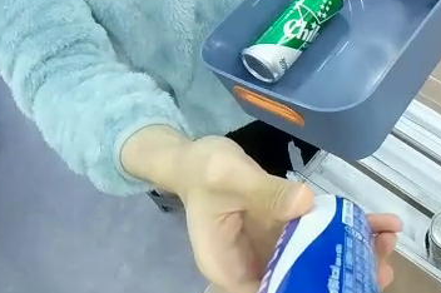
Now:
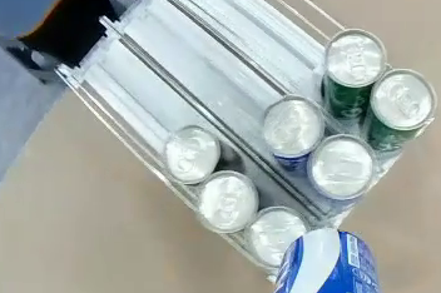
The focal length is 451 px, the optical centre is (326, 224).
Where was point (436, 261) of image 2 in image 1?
out of view
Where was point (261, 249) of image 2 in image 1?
out of view
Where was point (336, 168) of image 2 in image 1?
out of view
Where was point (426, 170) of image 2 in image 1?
out of view
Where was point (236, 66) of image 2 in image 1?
out of view
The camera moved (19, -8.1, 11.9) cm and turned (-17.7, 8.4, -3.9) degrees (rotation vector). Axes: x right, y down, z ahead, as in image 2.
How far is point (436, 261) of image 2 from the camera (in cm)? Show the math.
In image 1: out of view, so can't triangulate
Depth by eye ≈ 49.1 cm
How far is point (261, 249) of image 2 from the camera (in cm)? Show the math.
In image 1: out of view, so can't triangulate
Depth by eye ≈ 36.8 cm
